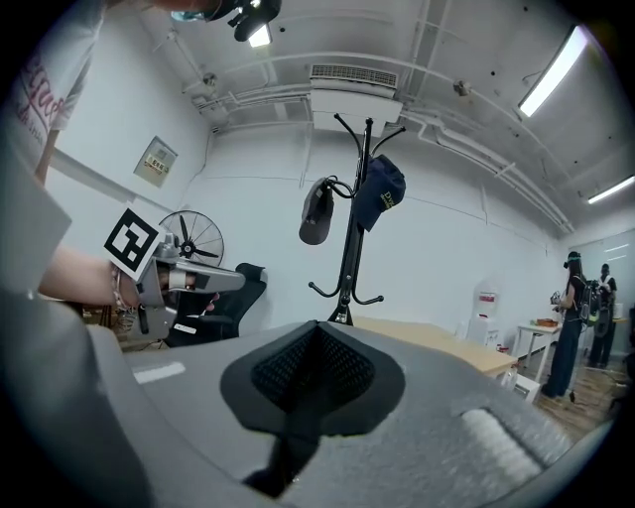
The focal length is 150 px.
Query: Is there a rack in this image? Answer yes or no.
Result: Yes
